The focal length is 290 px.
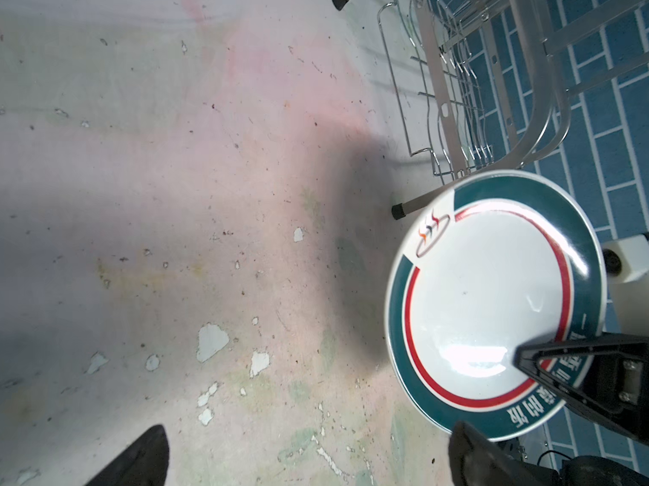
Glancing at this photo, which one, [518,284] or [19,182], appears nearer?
[19,182]

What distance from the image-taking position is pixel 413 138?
408mm

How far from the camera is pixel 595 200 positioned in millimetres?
556

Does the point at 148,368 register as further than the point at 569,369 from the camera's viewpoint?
No

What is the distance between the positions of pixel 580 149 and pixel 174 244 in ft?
2.310

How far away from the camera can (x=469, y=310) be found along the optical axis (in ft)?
0.764

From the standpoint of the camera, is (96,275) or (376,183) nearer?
(96,275)

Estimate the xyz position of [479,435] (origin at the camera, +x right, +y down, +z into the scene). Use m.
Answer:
(0.045, 0.053, 0.082)

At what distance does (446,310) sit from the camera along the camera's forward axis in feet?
0.745

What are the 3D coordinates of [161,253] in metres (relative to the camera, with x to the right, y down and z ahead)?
(-0.087, 0.005, 0.148)

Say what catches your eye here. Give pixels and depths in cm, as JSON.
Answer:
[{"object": "rack leg", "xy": [400, 210], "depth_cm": 32.8}]

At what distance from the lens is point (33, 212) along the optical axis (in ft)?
0.378

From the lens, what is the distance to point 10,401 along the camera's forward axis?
0.321 feet

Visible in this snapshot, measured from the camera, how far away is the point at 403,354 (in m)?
0.202

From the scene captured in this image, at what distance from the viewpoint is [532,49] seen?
231 millimetres

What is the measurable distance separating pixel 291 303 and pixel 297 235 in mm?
49

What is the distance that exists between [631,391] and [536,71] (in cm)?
22.3

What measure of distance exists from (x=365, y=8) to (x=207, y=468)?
1.516 ft
